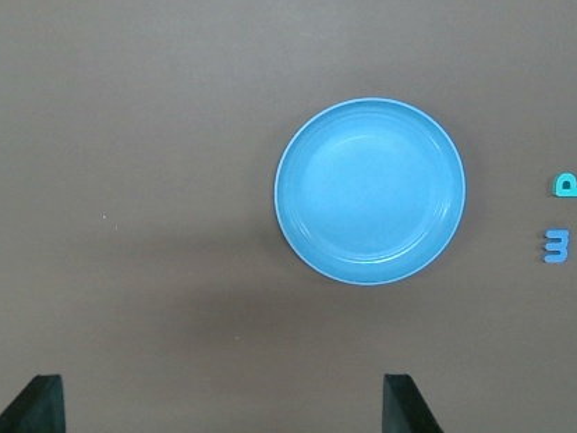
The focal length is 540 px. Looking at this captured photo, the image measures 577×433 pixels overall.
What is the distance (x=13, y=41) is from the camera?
1.782 ft

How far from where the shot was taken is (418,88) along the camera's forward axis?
56.8cm

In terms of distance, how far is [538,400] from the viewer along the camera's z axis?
2.103 ft

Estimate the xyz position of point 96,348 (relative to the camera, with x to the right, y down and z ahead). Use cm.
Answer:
(-21.9, 15.0, 61.3)

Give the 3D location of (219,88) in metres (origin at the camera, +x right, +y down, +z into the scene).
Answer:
(-0.073, -0.136, 0.560)

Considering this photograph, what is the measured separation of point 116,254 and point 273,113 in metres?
0.232

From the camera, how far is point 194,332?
2.008ft

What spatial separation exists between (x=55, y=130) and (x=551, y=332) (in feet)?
1.938

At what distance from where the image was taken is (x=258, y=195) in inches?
22.98

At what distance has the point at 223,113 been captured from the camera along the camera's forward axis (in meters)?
0.565

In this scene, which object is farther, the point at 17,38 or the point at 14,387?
the point at 14,387

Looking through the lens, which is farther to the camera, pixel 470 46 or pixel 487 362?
pixel 487 362

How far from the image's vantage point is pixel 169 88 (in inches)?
21.98

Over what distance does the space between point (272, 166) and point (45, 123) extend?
24.9 cm

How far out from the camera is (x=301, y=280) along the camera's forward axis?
1.981 ft

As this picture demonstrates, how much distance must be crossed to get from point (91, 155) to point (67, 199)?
5.7cm

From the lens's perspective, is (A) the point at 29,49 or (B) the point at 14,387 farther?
(B) the point at 14,387

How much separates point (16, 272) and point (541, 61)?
0.613 metres

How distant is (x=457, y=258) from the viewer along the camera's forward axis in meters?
0.605

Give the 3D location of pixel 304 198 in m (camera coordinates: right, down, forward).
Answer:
(0.016, -0.020, 0.577)

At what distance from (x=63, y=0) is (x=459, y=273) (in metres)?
0.515
